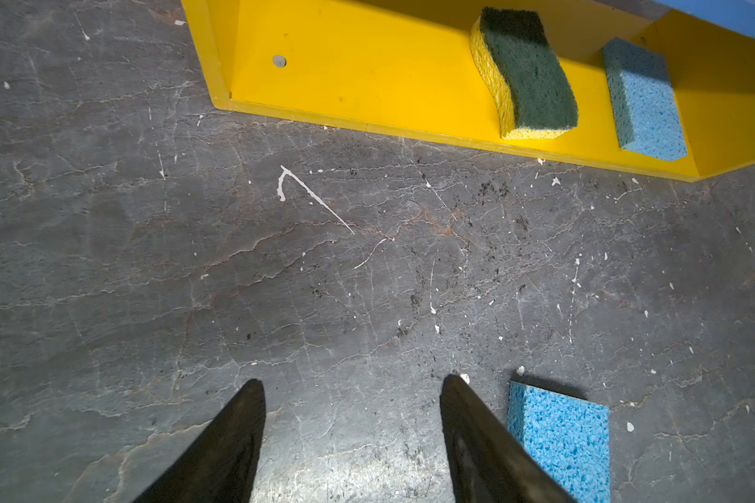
For a straight-on approach to the loose light blue sponge seen at (566,439), shift the end effector 15.0 centimetres to the right and 12.3 centimetres down.
